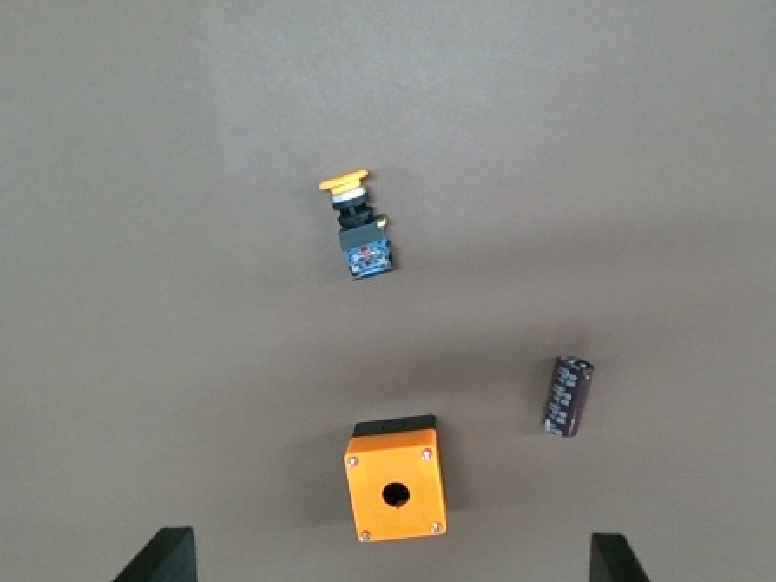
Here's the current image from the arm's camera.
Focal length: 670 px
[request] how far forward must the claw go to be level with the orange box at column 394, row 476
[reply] 14.0 in
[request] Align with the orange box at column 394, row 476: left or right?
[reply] left
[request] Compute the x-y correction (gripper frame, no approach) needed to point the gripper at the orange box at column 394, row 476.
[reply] left by 1.0 in, down by 4.6 in
